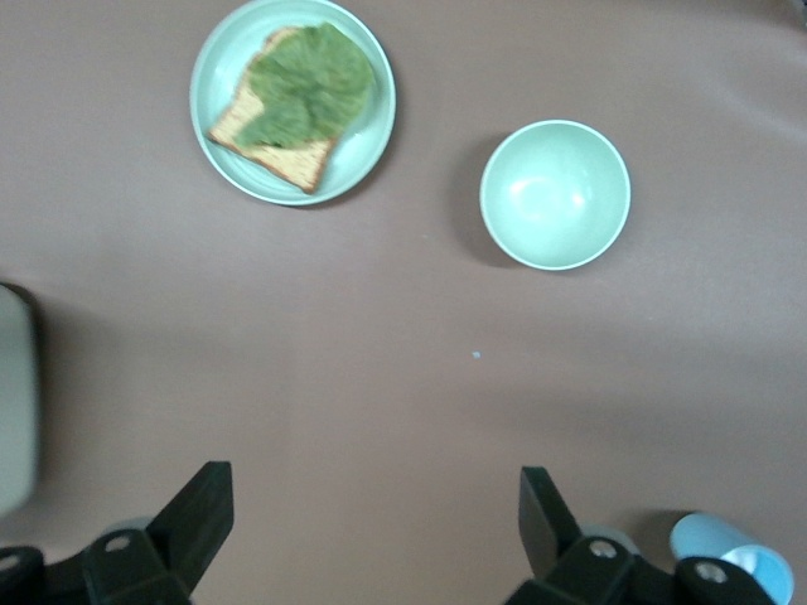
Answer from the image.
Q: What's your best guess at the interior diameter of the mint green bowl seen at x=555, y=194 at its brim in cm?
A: 13
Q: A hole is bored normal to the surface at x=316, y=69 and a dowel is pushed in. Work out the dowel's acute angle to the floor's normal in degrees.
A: 4
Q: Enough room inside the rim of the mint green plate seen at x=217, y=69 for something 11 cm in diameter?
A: Yes.
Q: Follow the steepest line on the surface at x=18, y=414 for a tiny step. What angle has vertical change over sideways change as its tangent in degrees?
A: 88
